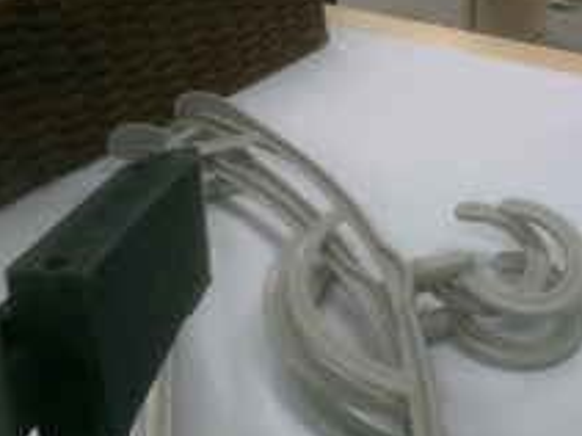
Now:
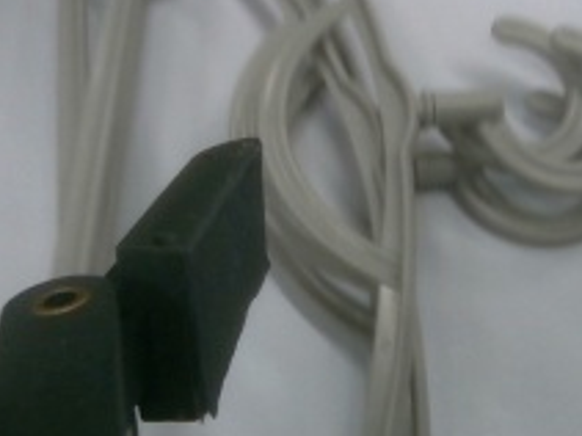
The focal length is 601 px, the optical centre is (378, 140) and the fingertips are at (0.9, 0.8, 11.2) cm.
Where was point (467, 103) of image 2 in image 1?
[448, 262]
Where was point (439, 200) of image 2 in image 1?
[444, 348]
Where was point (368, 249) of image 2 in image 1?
[391, 373]
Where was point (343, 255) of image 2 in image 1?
[371, 383]
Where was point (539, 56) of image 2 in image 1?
[495, 225]
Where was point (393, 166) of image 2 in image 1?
[402, 318]
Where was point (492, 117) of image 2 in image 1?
[469, 268]
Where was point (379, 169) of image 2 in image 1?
[391, 326]
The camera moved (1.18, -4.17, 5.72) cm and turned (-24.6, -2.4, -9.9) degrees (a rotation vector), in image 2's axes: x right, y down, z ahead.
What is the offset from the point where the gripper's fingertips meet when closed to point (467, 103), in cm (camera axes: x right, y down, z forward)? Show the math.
Match in image 1: (448, 262)
Lens distortion: small
With the camera's turn undone = (448, 262) rotated by (24.6, 2.4, 9.9) degrees = (475, 14)
Disparity in y = 14 - 103 = -89 px
Pixels from centre = 14 - 140 = -126 px
Depth = (focal length * move down - pixels from centre * move ahead) / disparity = (601 * (-4.17) - (-126) * 5.72) / (-89) = (-2506.17 - (-720.72)) / (-89) = -1785.45 / (-89) = 20.1 cm
Right of the camera = (x - centre x) * depth / focal length = (467 - 378) * 20.1 / 601 = 3.0 cm
Down from the camera = (y - centre y) * depth / focal length = (103 - 140) * 20.1 / 601 = -1.2 cm
Offset = (right, down, depth) - fingertips = (3.0, -1.2, 20.1) - (0.9, 0.8, 11.2) = (2.1, -2.0, 8.9) cm
Between the fingers? no
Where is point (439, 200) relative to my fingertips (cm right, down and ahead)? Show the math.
Match in image 1: (444, 348)
Lens distortion: small
With the camera's turn undone = (444, 348) rotated by (24.6, 2.4, 9.9) degrees = (452, 93)
Disparity in y = 93 - 200 = -107 px
Pixels from centre = 93 - 140 = -47 px
Depth = (focal length * move down - pixels from centre * move ahead) / disparity = (601 * (-4.17) - (-47) * 5.72) / (-107) = (-2506.17 - (-268.84)) / (-107) = -2237.33 / (-107) = 20.9 cm
Right of the camera = (x - centre x) * depth / focal length = (439 - 378) * 20.9 / 601 = 2.1 cm
Down from the camera = (y - centre y) * depth / focal length = (200 - 140) * 20.9 / 601 = 2.1 cm
Offset = (right, down, depth) - fingertips = (2.1, 2.1, 20.9) - (0.9, 0.8, 11.2) = (1.2, 1.3, 9.7) cm
Between the fingers? no
